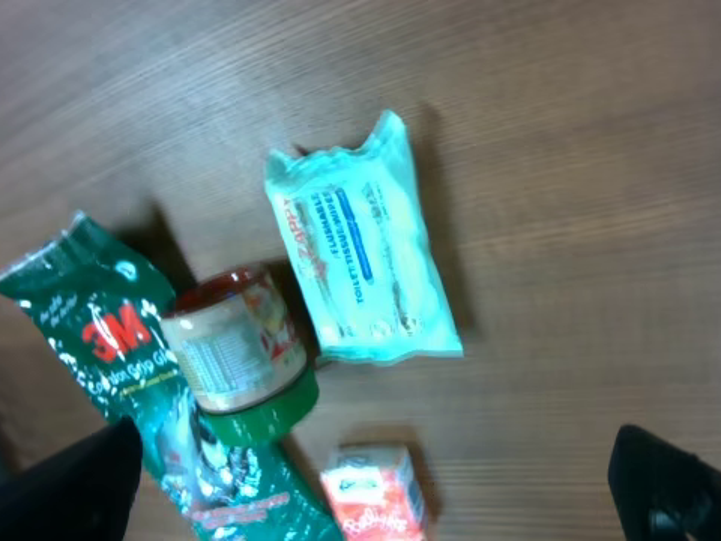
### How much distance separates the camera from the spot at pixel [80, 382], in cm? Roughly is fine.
37

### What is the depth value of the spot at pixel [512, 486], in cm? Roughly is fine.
30

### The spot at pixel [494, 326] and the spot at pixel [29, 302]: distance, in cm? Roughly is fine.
32

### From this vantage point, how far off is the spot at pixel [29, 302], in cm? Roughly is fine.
35

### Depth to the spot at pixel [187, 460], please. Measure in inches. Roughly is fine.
14

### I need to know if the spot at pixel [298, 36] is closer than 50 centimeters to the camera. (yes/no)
yes

